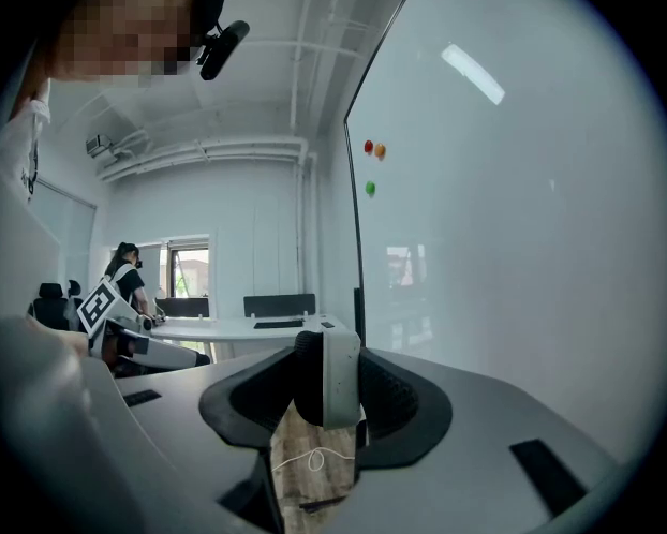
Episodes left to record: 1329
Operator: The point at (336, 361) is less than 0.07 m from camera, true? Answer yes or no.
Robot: no
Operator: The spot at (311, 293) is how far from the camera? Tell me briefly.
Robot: The depth is 1.94 m.
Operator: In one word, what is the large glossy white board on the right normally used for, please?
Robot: Writing
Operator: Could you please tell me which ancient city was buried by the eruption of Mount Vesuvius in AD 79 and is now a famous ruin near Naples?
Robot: That city was Pompeii.
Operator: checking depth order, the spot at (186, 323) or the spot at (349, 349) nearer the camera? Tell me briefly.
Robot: the spot at (349, 349)
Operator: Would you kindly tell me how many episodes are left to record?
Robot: There are 1329 episodes left to record.
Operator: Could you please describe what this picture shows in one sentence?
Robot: A fisheye view of a bright white room shows dark gripper jaws around a pale object, a large glossy board with small coloured dots on the right, and a person standing near desks by a window.
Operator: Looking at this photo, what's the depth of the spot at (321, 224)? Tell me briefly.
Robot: Close to 2.04 m.
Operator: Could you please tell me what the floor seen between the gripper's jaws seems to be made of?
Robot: It seems to be made of wood or a wood-look material.
